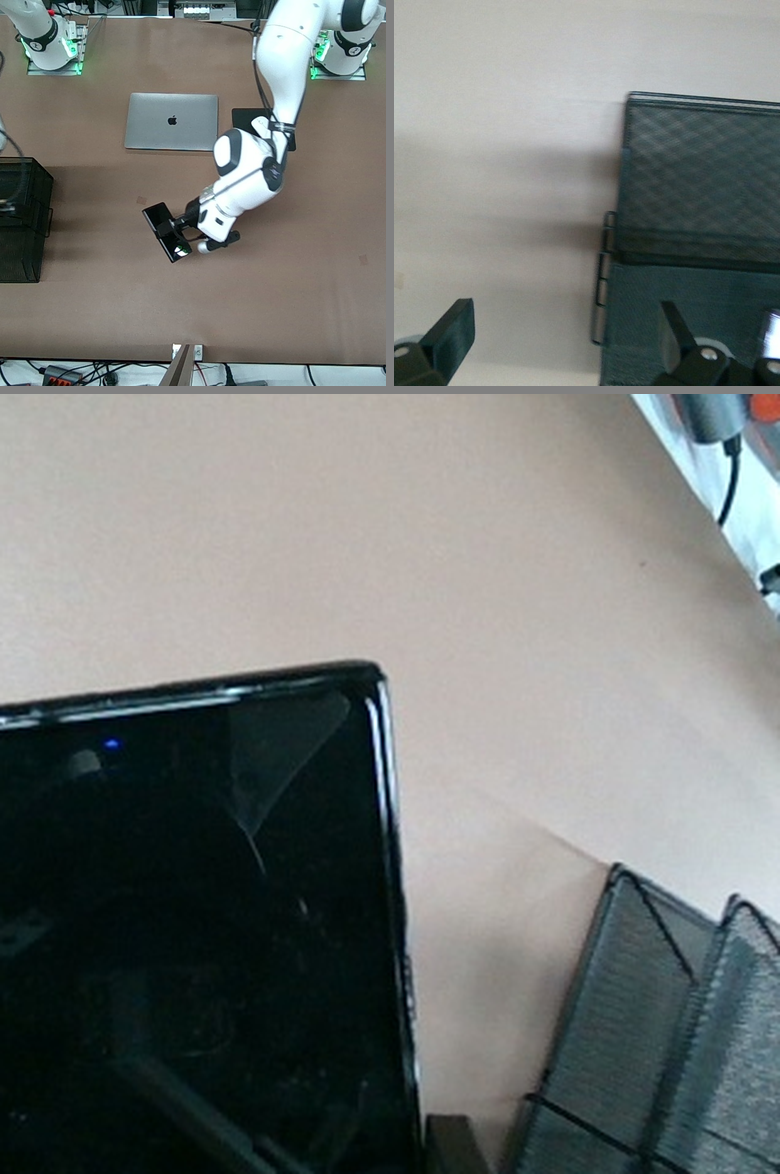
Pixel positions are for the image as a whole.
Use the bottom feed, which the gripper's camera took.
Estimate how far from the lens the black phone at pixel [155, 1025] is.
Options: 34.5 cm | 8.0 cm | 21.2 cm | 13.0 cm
13.0 cm
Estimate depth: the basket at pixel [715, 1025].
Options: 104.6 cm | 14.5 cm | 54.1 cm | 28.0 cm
54.1 cm
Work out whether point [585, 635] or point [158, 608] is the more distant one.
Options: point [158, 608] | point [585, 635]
point [585, 635]
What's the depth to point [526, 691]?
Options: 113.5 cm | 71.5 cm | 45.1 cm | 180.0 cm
45.1 cm
